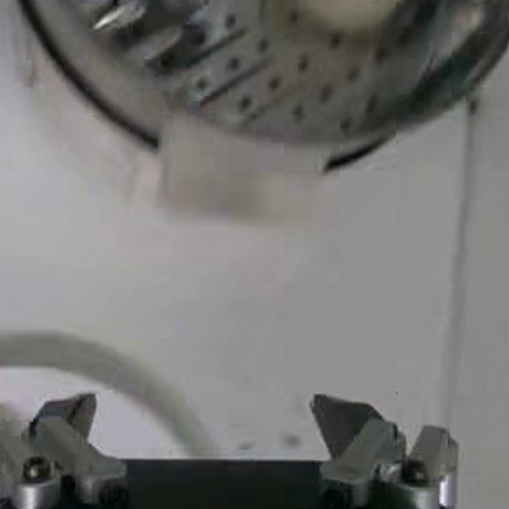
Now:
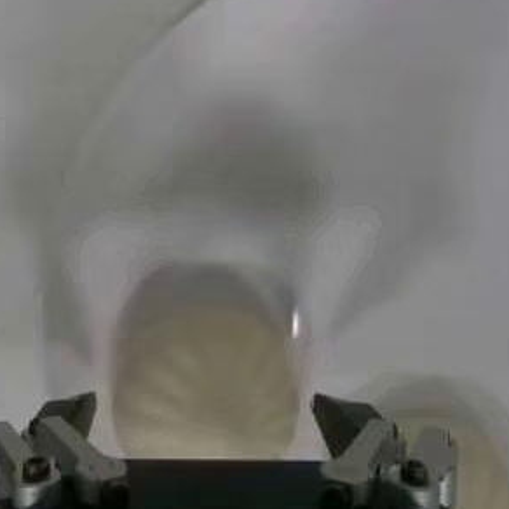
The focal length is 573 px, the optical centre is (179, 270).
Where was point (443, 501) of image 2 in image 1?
on the gripper
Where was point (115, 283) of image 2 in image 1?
out of view
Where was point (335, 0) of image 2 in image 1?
[1, 384]
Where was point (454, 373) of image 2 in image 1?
out of view
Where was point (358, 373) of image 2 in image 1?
out of view
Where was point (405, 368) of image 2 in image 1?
out of view
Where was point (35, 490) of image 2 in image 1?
on the gripper
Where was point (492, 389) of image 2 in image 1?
out of view
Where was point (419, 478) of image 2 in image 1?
on the gripper
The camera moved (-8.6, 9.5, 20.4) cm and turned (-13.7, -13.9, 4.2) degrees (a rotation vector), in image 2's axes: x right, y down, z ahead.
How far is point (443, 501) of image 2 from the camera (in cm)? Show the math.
Match in image 1: it moves with the camera, so can't triangulate
Depth: about 15.2 cm
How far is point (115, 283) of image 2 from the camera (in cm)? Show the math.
Match in image 1: out of view, so can't triangulate
Depth: about 25.6 cm
